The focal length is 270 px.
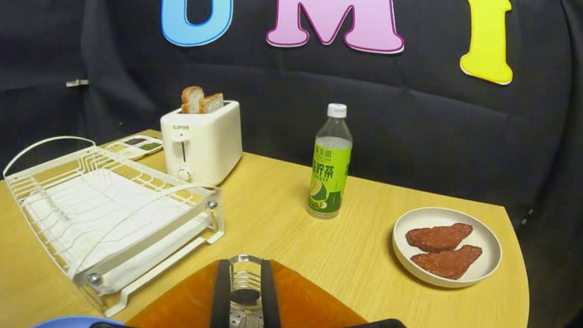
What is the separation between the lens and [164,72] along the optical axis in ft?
2.633

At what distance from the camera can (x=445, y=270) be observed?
30.4 cm

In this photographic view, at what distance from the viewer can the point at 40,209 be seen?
345 mm

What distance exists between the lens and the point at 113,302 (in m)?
0.233

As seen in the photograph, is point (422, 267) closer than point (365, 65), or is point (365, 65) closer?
point (422, 267)

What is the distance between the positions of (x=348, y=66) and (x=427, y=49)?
0.690ft

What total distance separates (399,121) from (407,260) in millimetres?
416

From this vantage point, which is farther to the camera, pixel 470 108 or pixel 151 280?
pixel 470 108

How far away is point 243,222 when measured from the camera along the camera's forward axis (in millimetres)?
440

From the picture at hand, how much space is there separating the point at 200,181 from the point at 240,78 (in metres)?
0.386

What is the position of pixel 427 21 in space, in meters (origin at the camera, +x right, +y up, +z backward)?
(0.343, 0.376, -0.502)

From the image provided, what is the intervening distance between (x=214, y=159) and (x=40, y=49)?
38.94 inches

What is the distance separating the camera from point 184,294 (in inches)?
3.76

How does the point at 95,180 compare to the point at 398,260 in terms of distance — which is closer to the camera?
the point at 398,260

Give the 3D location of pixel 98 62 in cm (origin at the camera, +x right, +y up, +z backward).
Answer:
(-81.9, 51.0, -87.6)

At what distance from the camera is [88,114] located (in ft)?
3.123

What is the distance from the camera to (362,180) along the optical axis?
593 mm
